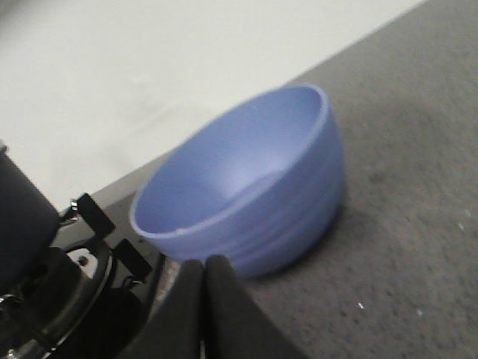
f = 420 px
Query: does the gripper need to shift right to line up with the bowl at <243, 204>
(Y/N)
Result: Y
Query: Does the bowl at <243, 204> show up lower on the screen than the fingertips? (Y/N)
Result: N
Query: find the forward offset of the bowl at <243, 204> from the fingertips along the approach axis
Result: 0.085 meters
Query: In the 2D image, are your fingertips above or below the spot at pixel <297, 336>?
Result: above
